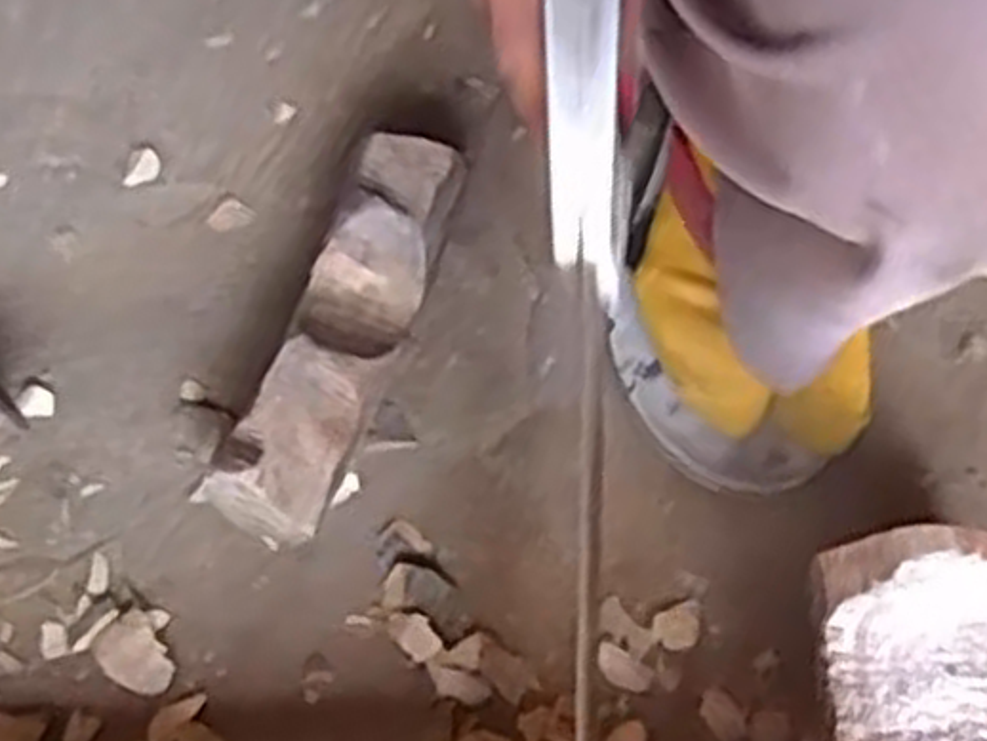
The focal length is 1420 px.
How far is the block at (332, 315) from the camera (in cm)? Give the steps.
Edges: (433, 139), (247, 534)
Actual size ≈ 17.3 cm
Apparent size = sqrt((433 - 247)^2 + (534 - 139)^2) = 437 px
Distance from the camera = focal length * actual size / apparent size = 1420 * 17.3 / 437 = 56.2 cm
